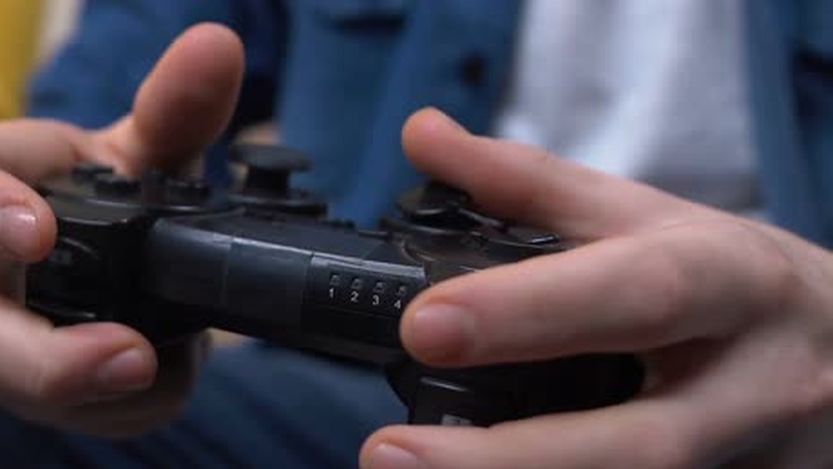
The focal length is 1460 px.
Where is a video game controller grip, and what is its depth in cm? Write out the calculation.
Location: (297, 277)
Edge pixels: (58, 223), (640, 364)
Span in pixels = sqrt((640 - 58)**2 + (364 - 223)**2) = 599 px
Actual span ~ 13.5 cm
Depth = focal length * actual span / span in pixels = 1460 * 13.5 / 599 = 32.9 cm
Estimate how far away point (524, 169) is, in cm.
34.6
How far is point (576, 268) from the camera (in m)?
0.286
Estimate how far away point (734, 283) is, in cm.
29.9
